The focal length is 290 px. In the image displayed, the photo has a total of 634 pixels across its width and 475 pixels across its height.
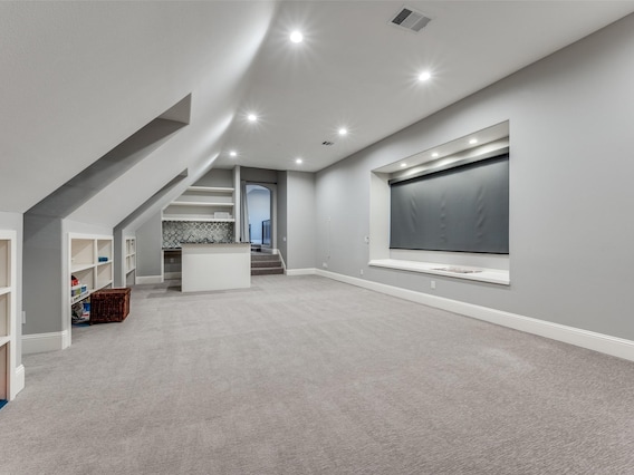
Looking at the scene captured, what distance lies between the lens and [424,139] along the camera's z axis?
16.0ft

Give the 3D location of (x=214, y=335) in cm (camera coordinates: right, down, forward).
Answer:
(-116, 110, 324)

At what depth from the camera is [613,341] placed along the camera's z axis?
281 centimetres

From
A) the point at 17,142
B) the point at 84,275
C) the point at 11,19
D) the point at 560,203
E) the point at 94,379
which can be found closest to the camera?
the point at 11,19

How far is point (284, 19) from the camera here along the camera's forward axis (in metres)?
2.60

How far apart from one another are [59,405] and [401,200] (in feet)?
19.2

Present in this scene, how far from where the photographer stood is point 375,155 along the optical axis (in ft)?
20.1

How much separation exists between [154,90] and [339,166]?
5766mm

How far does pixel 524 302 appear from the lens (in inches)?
138

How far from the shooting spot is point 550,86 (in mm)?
3282

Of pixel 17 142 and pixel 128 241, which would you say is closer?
pixel 17 142

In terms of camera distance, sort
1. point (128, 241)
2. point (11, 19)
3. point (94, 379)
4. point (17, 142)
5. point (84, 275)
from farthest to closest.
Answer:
point (128, 241)
point (84, 275)
point (94, 379)
point (17, 142)
point (11, 19)

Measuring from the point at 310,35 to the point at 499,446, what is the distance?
343 centimetres

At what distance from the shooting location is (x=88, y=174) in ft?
8.76

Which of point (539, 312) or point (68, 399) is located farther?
point (539, 312)

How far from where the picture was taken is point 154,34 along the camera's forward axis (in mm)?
1486

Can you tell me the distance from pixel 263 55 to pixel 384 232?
14.3 feet

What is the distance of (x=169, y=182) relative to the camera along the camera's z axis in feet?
17.5

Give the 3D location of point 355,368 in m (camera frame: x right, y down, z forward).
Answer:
(0.31, 1.09, 2.45)

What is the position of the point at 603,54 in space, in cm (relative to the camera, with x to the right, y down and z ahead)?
(269, -174, 290)

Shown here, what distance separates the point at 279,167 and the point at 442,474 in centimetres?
766

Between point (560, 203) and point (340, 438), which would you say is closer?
point (340, 438)

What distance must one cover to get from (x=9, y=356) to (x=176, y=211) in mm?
6874
